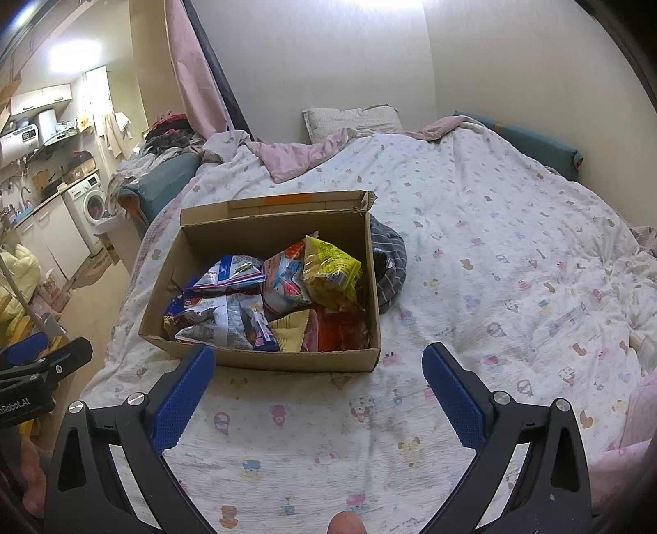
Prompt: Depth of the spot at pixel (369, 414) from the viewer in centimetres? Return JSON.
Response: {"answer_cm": 23.7}

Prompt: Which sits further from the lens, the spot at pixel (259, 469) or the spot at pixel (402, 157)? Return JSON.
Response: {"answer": "spot at pixel (402, 157)"}

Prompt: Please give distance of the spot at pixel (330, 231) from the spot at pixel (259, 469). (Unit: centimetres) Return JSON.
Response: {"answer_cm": 30.6}

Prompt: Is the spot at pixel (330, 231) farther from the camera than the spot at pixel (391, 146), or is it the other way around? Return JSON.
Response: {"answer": "spot at pixel (391, 146)"}

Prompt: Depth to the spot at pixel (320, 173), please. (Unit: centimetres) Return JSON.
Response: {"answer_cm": 79.2}

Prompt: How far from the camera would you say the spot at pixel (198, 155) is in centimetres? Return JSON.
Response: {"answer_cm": 83.7}

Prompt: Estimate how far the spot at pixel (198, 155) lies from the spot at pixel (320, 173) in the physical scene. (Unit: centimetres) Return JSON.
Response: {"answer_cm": 49.7}

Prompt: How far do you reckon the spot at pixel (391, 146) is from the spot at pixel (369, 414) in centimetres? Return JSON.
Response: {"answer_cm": 94.0}

